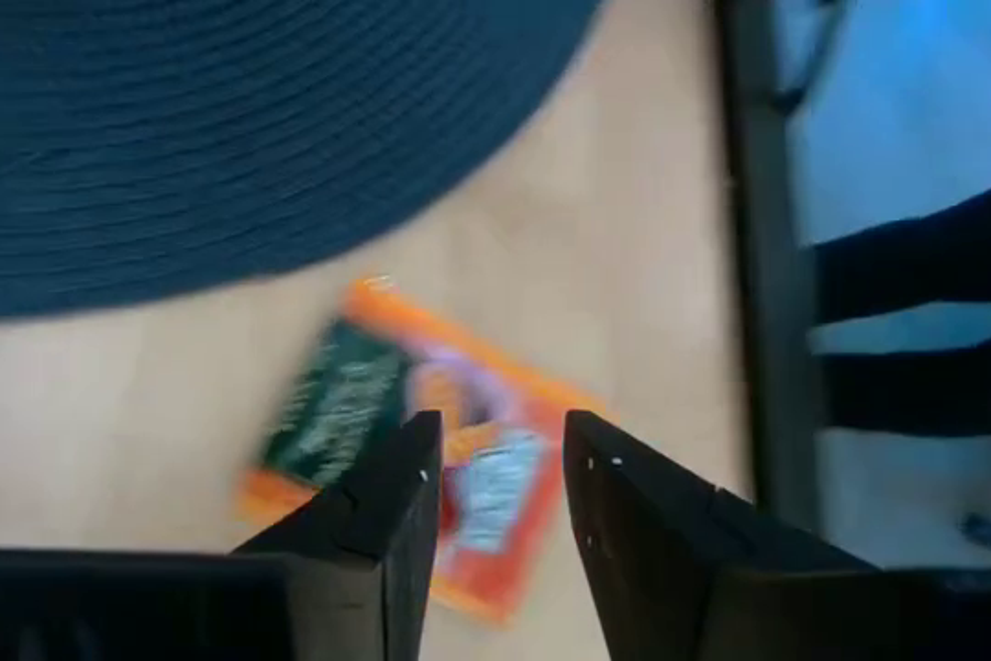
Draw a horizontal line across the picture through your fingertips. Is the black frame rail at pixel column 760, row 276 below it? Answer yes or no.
No.
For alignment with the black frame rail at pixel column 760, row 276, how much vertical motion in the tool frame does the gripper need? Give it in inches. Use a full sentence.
According to the wrist camera, the black frame rail at pixel column 760, row 276 sits relative to the claw's center line at 0.3 inches up.
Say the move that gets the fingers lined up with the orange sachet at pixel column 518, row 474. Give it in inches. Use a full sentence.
The sideways and vertical offset from the gripper's axis to the orange sachet at pixel column 518, row 474 is 0.5 inches right and 1.4 inches down.
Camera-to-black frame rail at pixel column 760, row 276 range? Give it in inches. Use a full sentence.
The range from the camera to the black frame rail at pixel column 760, row 276 is 7.5 inches.
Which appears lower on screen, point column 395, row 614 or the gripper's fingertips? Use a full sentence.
Point column 395, row 614 is lower in the 2D image.
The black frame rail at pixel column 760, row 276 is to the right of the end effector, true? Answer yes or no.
Yes
